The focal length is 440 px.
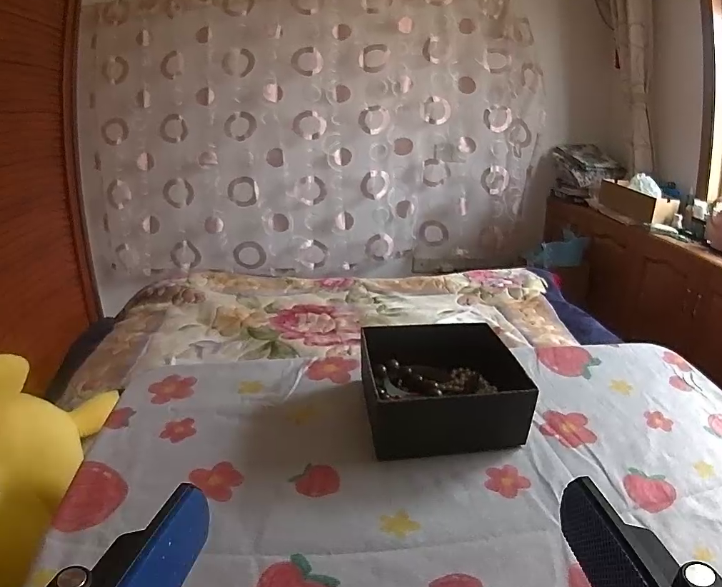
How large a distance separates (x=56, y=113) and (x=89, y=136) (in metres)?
1.08

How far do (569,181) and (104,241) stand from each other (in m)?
2.44

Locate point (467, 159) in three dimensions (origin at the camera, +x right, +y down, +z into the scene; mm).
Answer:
(527, -693, 2125)

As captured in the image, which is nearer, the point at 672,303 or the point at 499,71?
the point at 672,303

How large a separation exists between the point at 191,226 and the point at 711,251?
233.5 centimetres

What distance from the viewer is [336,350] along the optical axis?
3.469ft

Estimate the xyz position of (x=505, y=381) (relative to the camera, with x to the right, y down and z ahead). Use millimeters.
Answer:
(129, 77, 373)

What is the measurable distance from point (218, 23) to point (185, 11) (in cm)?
19.7

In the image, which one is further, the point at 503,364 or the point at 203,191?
the point at 203,191

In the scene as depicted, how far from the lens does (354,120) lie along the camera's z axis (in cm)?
201.3

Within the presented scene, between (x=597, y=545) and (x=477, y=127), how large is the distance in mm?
2255

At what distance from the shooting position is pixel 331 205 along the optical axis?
214.0 cm

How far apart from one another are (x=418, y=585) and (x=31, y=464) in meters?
0.56

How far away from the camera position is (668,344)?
1404 mm

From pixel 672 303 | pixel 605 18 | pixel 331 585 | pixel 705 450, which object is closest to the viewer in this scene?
pixel 331 585

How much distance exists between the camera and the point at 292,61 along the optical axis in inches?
73.71

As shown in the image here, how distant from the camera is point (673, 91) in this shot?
162.9 cm

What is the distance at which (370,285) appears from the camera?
147.5 centimetres

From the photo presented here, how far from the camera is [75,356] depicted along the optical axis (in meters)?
0.98

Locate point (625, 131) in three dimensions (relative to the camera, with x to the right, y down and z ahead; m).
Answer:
(1.371, -0.923, 1.923)

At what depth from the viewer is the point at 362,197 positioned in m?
2.15

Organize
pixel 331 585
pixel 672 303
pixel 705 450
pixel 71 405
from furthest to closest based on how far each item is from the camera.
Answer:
pixel 672 303 > pixel 71 405 > pixel 705 450 > pixel 331 585

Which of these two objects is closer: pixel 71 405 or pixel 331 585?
pixel 331 585
